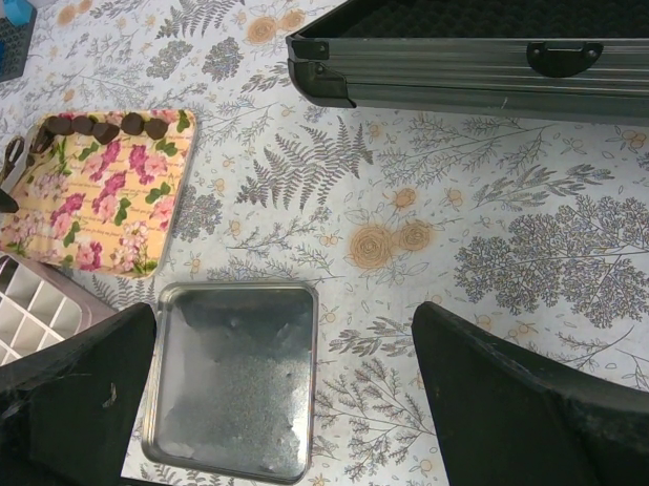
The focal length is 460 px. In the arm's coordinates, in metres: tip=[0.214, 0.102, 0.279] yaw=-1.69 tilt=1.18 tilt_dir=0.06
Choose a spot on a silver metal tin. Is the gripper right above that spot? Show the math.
Silver metal tin: at (227, 425)
Spot straight below the gripper: (413, 355)
Gap right in the picture ≈ -0.185 m
Gap up in the picture ≈ -0.064 m
Picture right, in the arm's axes = (cos(yaw), sin(yaw)) = (cos(-1.69), sin(-1.69)) = (-0.119, -0.993)
Picture up, in the arm's axes = (-sin(yaw), cos(yaw)) = (0.993, -0.119)
Move = gap right × picture right + gap up × picture up = -0.185 × (-0.119, -0.993) + (-0.064) × (0.993, -0.119) = (-0.042, 0.191) m
Target = tip + move = (0.214, 0.102) + (-0.042, 0.191) = (0.172, 0.293) m
Length of the move = √((-0.042)² + 0.191²) = 0.196 m
Lined up (within 0.02 m)? 0.196 ≥ 0.02, so no
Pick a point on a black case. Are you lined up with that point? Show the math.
Black case: at (610, 62)
Spot straight below the gripper: (413, 355)
Gap right in the picture ≈ 0.132 m
Gap up in the picture ≈ 0.133 m
Picture right, in the arm's axes = (cos(yaw), sin(yaw)) = (cos(-1.69), sin(-1.69)) = (-0.119, -0.993)
Picture up, in the arm's axes = (-sin(yaw), cos(yaw)) = (0.993, -0.119)
Move = gap right × picture right + gap up × picture up = 0.132 × (-0.119, -0.993) + 0.133 × (0.993, -0.119) = (0.116, -0.147) m
Target = tip + move = (0.214, 0.102) + (0.116, -0.147) = (0.330, -0.045) m
Length of the move = √(0.116² + (-0.147)²) = 0.187 m
Lined up (within 0.02 m)? 0.187 ≥ 0.02, so no
